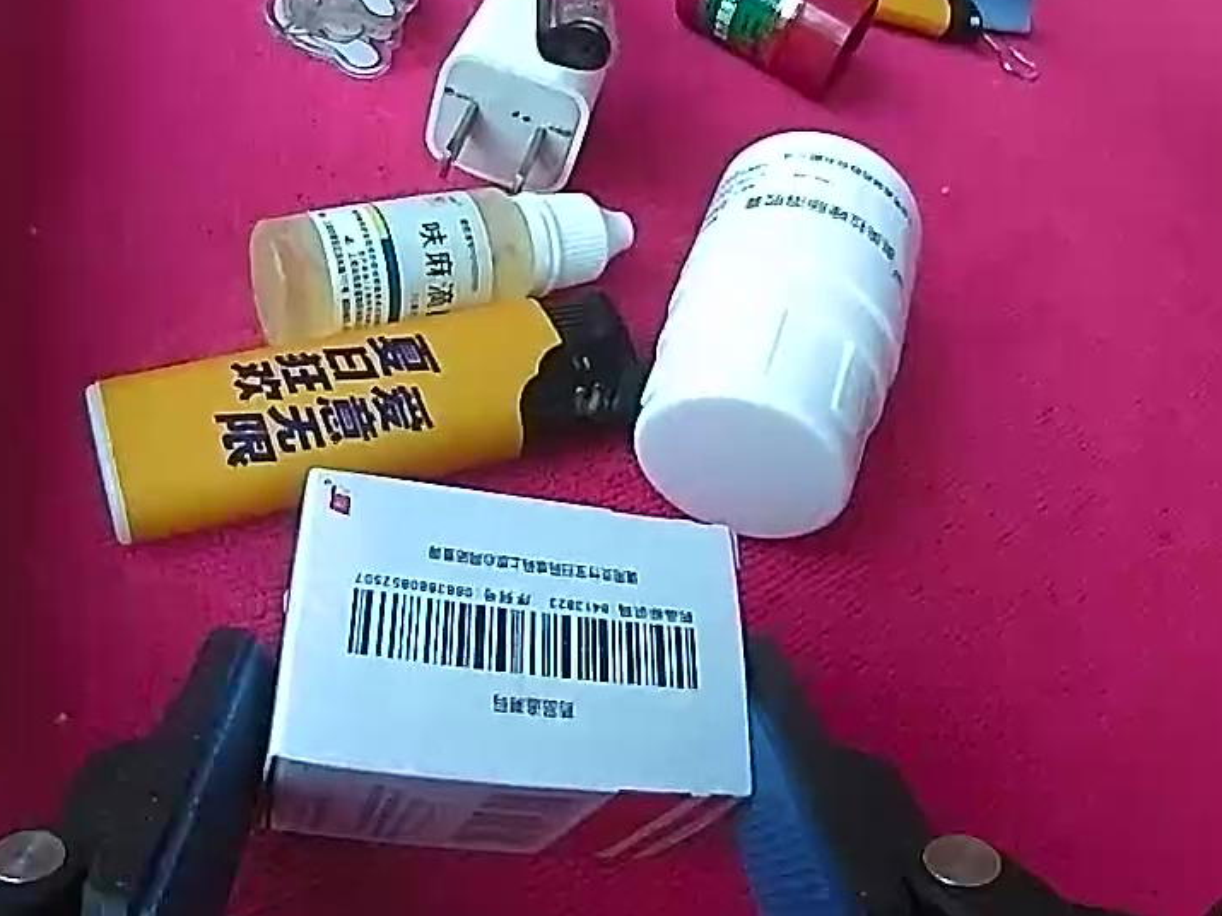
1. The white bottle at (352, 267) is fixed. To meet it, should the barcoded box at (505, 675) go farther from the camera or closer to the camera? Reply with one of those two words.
farther
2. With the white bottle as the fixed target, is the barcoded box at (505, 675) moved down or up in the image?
up
